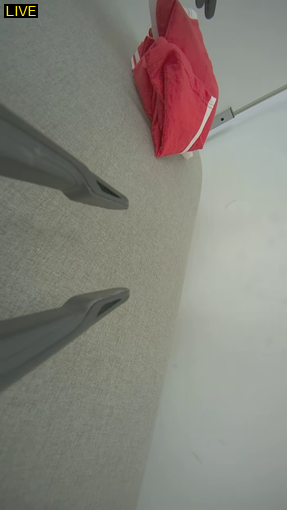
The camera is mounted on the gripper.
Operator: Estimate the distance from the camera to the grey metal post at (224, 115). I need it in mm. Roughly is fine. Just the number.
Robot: 800
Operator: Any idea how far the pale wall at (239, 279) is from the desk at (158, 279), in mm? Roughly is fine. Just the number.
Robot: 244
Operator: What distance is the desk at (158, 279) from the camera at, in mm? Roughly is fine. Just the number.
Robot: 252
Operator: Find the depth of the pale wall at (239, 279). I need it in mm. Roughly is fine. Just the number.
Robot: 413
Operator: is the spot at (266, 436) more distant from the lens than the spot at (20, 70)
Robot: yes
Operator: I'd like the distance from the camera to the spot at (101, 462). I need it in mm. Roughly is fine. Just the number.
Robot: 155
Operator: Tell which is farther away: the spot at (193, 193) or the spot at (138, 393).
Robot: spot at (193, 193)
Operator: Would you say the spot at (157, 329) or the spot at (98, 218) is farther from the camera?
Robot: spot at (157, 329)
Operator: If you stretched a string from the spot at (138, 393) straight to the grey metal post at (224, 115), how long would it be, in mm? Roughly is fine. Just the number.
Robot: 999
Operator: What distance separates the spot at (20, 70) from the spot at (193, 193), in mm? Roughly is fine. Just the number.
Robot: 301
